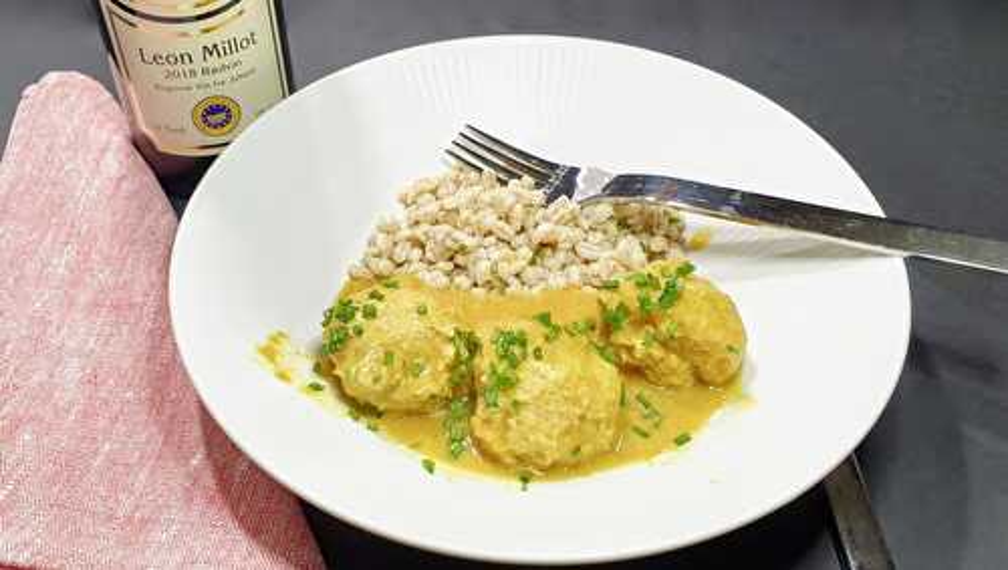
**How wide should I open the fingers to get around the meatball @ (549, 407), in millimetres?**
54 millimetres

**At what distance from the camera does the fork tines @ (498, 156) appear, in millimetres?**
697 millimetres

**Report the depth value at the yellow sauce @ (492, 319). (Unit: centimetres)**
64.3 centimetres

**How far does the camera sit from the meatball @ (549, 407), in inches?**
22.4 inches

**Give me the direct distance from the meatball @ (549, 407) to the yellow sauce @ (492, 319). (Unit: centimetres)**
8.2 centimetres

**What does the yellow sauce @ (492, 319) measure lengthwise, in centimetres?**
17.7 centimetres

